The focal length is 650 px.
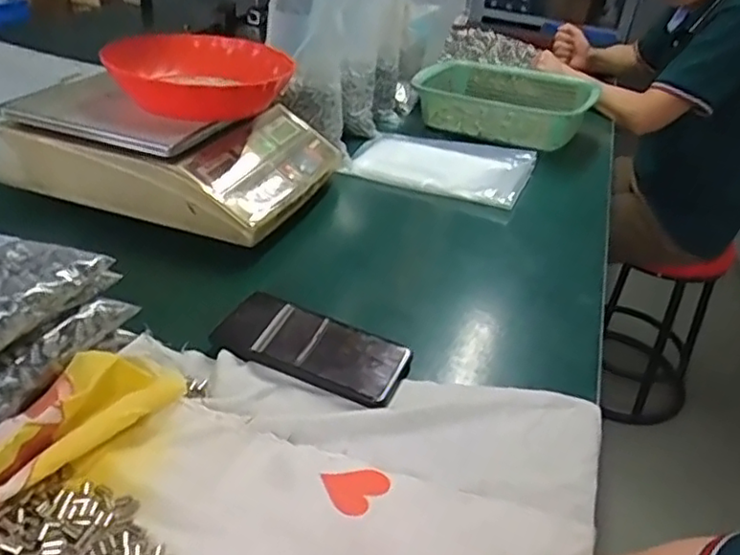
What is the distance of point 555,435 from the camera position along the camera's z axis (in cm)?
50.5

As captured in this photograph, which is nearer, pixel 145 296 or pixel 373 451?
pixel 373 451

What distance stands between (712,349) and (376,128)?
3.733 ft

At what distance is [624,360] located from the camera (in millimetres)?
1628

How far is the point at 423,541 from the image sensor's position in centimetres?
41.7

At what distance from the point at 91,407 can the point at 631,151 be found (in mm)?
1181

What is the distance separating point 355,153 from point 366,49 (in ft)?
0.567

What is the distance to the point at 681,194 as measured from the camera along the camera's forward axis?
1354 mm

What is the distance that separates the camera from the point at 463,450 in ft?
1.567

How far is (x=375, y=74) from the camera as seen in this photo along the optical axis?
1.083 m

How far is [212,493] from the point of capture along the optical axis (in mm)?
431

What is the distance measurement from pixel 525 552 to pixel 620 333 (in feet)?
5.178

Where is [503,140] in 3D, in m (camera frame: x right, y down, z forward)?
(0.223, -0.229, 1.074)

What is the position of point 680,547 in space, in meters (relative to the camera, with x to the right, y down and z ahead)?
(0.163, 0.142, 0.334)

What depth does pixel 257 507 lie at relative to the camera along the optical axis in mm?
425

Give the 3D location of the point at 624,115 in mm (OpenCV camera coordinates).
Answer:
(487, -310, 1219)

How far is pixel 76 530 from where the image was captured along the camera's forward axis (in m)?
0.405

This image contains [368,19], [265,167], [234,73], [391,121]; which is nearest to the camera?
[265,167]

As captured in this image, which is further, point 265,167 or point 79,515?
point 265,167

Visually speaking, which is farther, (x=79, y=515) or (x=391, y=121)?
(x=391, y=121)

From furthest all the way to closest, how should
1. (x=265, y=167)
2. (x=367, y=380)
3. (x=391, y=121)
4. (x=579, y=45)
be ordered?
1. (x=579, y=45)
2. (x=391, y=121)
3. (x=265, y=167)
4. (x=367, y=380)

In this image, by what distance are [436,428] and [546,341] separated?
186mm

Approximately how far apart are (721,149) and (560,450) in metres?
0.974
